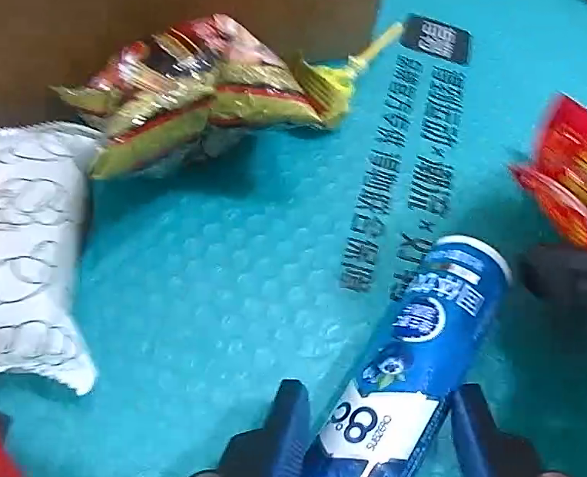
Work out how far the surface at <170, 278> is from the camera's viewpoint.
Answer:
Around 16 cm
Tell me the distance between the camera and the surface at <367, 218>.
Answer:
Around 17 cm
Looking at this photo, what's the depth of the surface at <499, 459>?
Answer:
Around 8 cm
How far off is the surface at <521, 452> from whoever took this picture?
Answer:
Around 8 cm
Based on this photo, what's the distance between the surface at <313, 234> and the surface at <170, 278>?
Answer:
Around 5 cm
What's the length of the vector from the surface at <499, 459> to the surface at <416, 72>?
Answer:
Around 20 cm
Okay, the surface at <416, 72> versus the surface at <576, 203>: which one's closer to the camera?
Answer:
The surface at <576, 203>
How far from the camera would you say the surface at <313, 234> is?
Answer:
Around 17 cm
